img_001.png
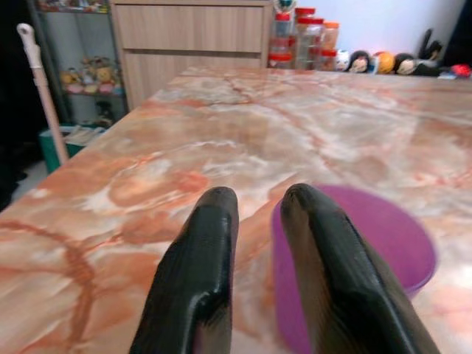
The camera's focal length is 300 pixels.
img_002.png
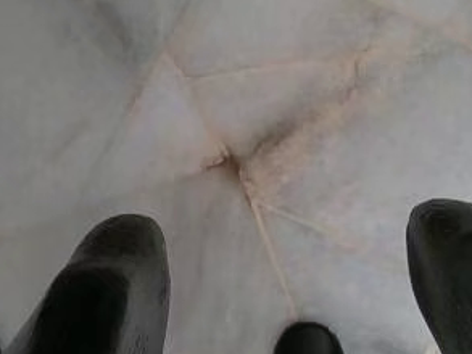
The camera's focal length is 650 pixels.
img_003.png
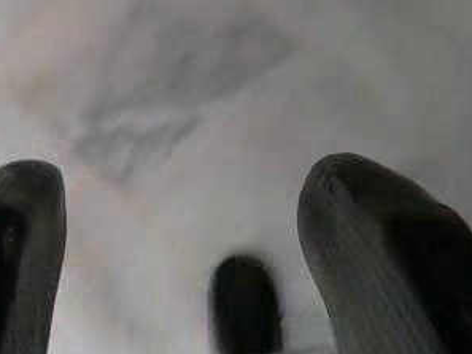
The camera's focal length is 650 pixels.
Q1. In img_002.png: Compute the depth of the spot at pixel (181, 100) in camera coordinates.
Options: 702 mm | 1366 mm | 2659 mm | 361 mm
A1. 702 mm

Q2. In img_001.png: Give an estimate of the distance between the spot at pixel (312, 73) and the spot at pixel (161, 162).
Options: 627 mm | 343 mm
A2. 627 mm

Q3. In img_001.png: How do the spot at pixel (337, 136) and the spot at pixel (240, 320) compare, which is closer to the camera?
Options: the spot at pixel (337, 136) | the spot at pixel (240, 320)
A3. the spot at pixel (240, 320)

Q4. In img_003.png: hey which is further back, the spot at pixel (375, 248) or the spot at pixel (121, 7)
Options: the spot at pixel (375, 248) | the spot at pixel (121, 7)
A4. the spot at pixel (121, 7)

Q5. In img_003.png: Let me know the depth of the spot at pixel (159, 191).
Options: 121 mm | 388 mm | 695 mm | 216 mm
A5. 695 mm

